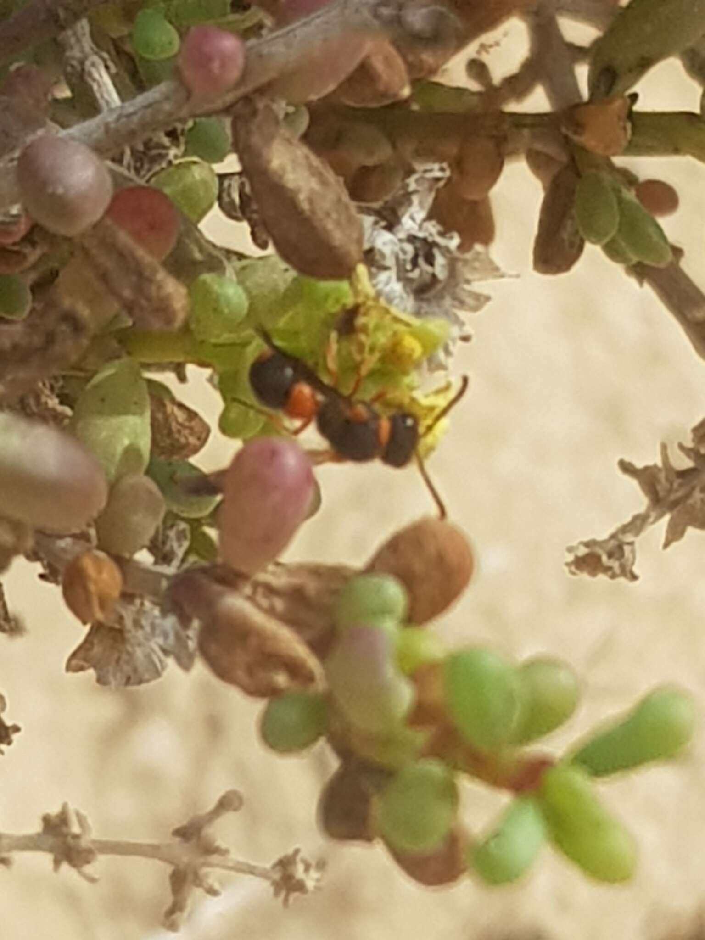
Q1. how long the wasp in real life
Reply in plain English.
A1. I'd put the wasp at 1.2 centimeters.

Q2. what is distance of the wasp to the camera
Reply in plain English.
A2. Depth: 11.1 centimeters.

